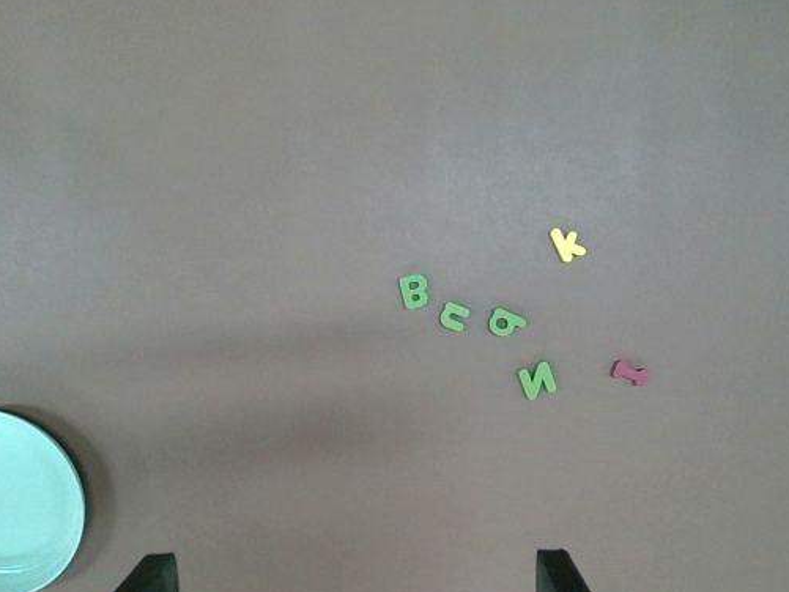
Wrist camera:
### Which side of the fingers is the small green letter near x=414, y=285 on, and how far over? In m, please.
right 0.031

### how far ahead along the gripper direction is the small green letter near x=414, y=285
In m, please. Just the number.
0.425

